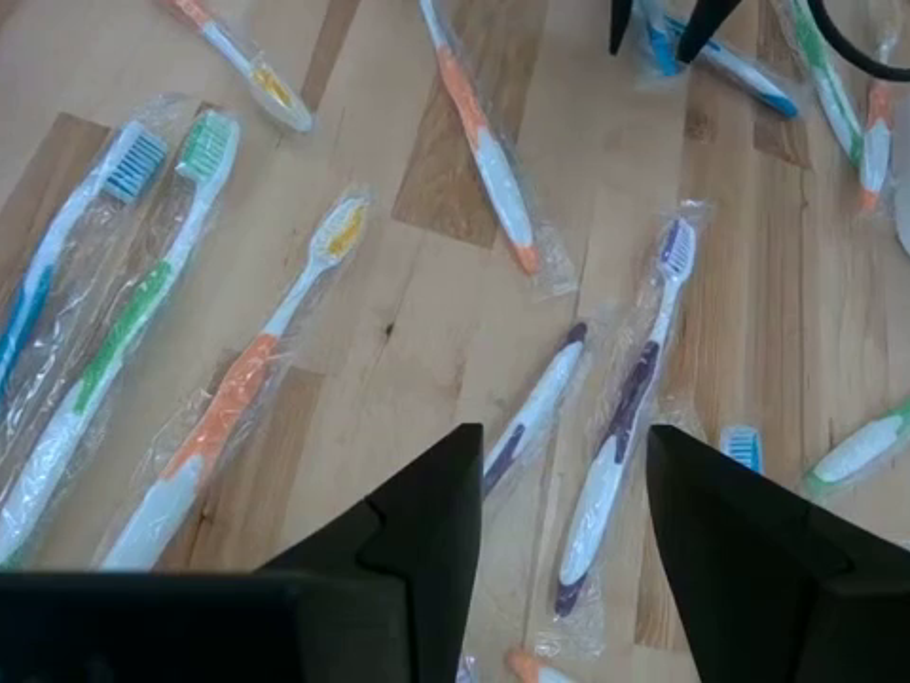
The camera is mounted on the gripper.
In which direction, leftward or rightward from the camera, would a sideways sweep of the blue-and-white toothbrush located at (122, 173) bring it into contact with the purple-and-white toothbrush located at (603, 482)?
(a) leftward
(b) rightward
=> b
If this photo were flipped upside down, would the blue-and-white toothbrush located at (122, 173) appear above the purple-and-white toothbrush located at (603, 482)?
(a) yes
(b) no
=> b
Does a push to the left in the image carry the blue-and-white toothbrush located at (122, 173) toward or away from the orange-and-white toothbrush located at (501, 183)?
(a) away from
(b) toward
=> a
